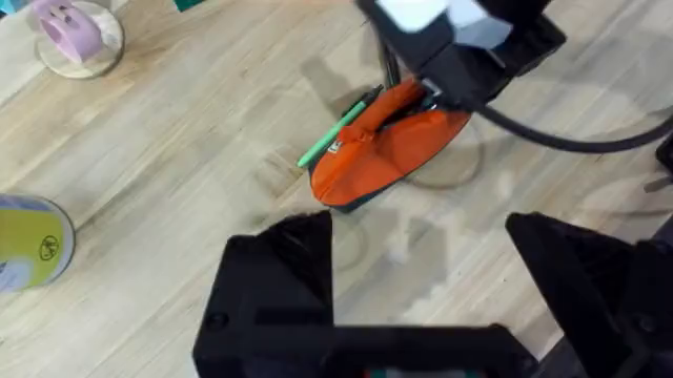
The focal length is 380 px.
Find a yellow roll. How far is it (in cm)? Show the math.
Location: (31, 252)
Edges: (37, 197), (37, 286)
Size in pixels = 286 − 197 = 89 px
Physical size ≈ 9.6 cm
Depth = focal length × physical size ÷ size in pixels = 380 × 9.6 ÷ 89 = 41.0 cm
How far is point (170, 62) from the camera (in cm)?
48.2
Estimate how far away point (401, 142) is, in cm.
38.4
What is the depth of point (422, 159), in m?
0.422
